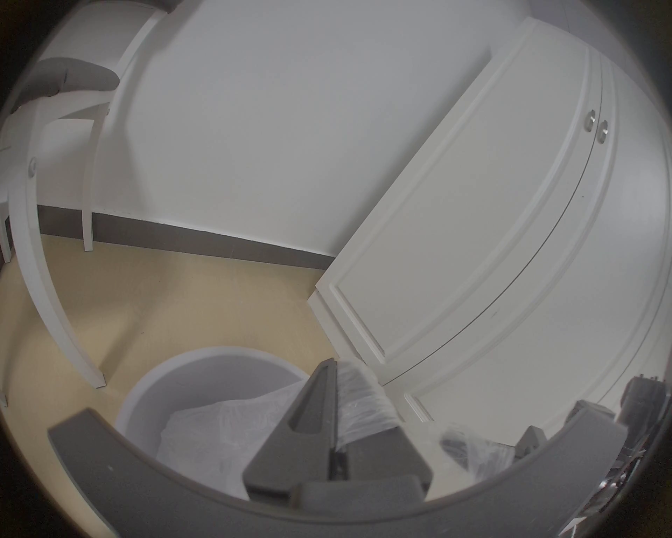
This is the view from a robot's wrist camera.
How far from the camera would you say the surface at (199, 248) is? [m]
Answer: 0.502 meters.
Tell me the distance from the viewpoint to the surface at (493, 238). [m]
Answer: 0.312 meters.
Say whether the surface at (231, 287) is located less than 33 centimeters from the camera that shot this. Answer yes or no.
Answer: No.
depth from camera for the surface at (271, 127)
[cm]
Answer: 38.7 centimeters.
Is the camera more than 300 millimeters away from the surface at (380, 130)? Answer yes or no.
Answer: Yes.
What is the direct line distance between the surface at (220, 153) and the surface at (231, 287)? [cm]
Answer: 38.7 centimeters.
